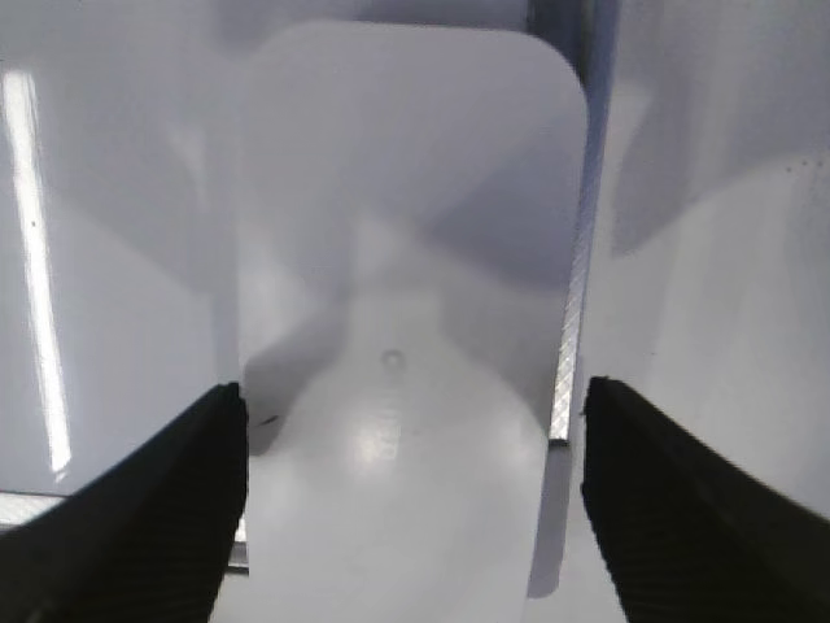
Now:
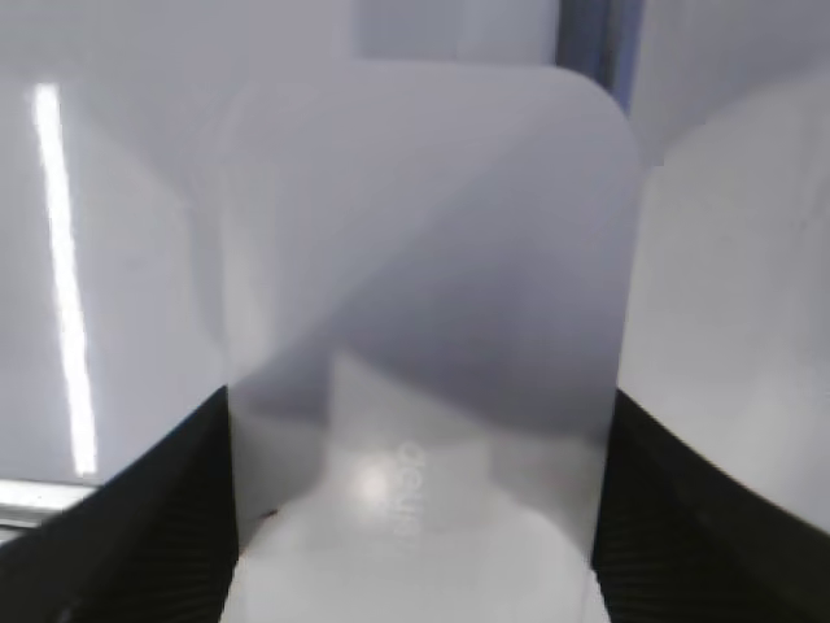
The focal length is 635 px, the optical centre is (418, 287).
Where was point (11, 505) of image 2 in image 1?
out of view
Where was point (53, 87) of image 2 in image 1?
out of view
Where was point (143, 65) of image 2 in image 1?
out of view
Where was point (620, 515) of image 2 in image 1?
on the gripper
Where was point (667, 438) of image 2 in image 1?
on the gripper
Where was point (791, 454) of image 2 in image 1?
[805, 438]
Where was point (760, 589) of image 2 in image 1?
on the gripper
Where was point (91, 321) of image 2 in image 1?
out of view
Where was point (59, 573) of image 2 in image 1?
on the gripper
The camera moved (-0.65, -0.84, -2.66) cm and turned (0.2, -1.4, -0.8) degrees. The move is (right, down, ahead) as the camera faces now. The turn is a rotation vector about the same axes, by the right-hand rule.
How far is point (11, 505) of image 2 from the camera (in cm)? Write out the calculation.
Same point in image 1: out of view, so can't triangulate
Depth by eye ~ 21.4 cm
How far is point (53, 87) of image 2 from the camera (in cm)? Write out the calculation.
Same point in image 1: out of view, so can't triangulate
Depth by eye ~ 17.5 cm
